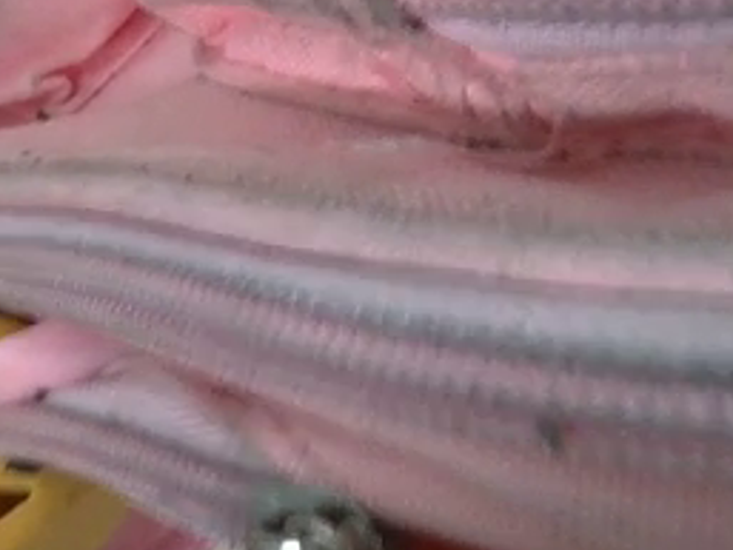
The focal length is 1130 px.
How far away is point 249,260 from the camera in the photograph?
9.6 cm

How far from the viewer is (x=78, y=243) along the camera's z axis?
112 millimetres

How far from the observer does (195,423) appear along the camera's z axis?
0.100m

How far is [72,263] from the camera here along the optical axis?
11.3cm

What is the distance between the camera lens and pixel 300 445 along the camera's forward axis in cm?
9.4

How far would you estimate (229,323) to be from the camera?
97mm
